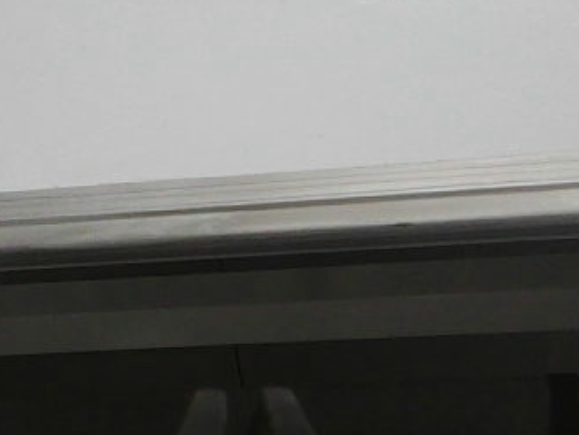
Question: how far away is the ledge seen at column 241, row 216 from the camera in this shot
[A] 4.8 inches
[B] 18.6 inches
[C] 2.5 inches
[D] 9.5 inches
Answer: [D] 9.5 inches

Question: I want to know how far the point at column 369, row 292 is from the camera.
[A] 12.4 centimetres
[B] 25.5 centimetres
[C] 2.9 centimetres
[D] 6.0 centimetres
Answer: [B] 25.5 centimetres

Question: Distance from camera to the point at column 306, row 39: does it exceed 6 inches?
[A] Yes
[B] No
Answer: [A] Yes

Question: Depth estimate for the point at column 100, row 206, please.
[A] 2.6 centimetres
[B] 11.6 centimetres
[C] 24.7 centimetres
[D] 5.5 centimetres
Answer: [C] 24.7 centimetres

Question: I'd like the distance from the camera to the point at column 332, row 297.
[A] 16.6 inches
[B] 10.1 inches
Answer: [B] 10.1 inches

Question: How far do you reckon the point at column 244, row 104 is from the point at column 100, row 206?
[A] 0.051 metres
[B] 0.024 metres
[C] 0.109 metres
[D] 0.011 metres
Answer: [A] 0.051 metres

